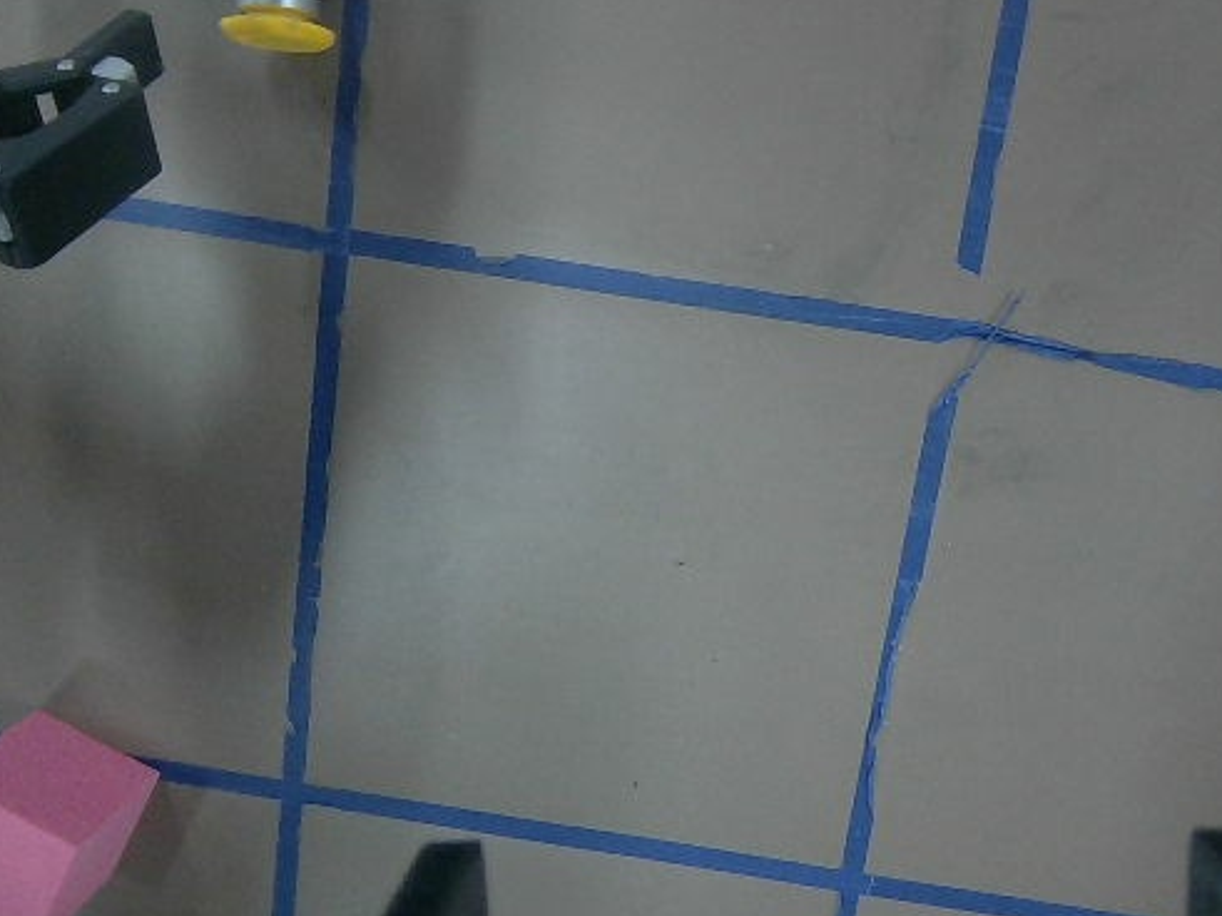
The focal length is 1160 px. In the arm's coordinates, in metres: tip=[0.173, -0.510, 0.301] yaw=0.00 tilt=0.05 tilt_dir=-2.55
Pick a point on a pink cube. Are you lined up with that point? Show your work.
Pink cube: at (46, 805)
Where the gripper would land: (813, 490)
Error right in the picture ≈ -0.301 m
Error up in the picture ≈ -0.112 m
Picture right, in the arm's axes = (cos(yaw), sin(yaw)) = (cos(0.00), sin(0.00)) = (1.000, 0.000)
Picture up, in the arm's axes = (-sin(yaw), cos(yaw)) = (0.000, 1.000)
Move = error right * picture right + error up * picture up = -0.301 * (1.000, 0.000) + (-0.112) * (0.000, 1.000) = (-0.301, -0.112) m
Target = tip + move = (0.173, -0.510) + (-0.301, -0.112) = (-0.128, -0.622) m
Length of the move = sqrt((-0.301)^2 + (-0.112)^2) = 0.321 m
Lined up (within 0.02 m)? 0.321 >= 0.02, so no
